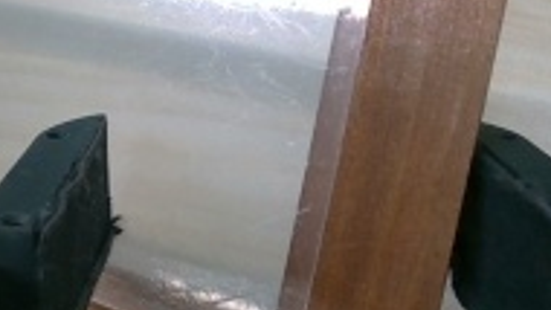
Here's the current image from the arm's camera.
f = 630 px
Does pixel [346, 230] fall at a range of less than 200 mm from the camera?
yes

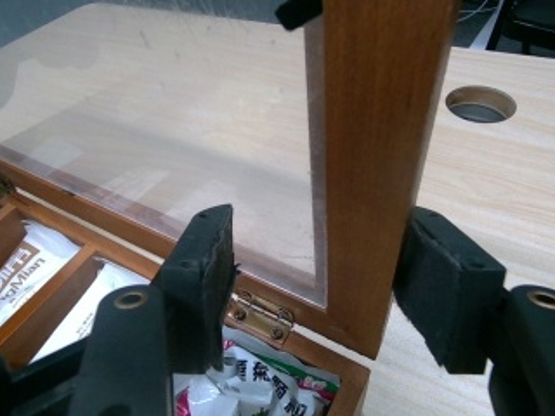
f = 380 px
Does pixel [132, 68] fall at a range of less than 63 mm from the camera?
no

